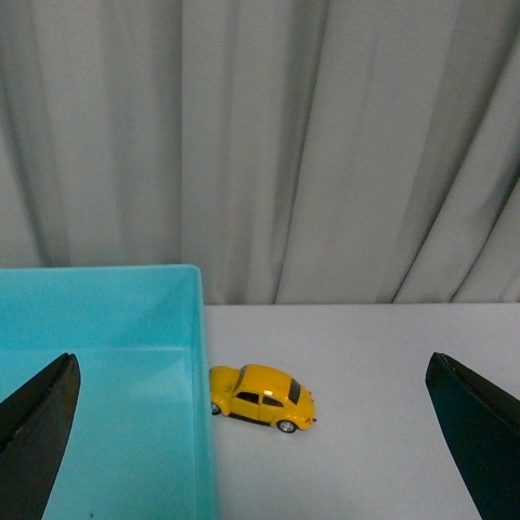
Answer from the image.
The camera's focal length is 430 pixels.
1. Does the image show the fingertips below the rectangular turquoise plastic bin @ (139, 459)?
no
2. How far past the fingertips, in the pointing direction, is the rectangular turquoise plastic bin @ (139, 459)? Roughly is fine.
6 inches
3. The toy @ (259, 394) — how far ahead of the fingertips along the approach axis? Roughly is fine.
8 inches
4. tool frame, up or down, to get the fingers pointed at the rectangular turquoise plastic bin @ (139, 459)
down
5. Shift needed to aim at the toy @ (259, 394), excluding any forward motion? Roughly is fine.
1 inch right and 9 inches down
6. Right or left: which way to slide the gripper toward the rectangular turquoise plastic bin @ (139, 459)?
left
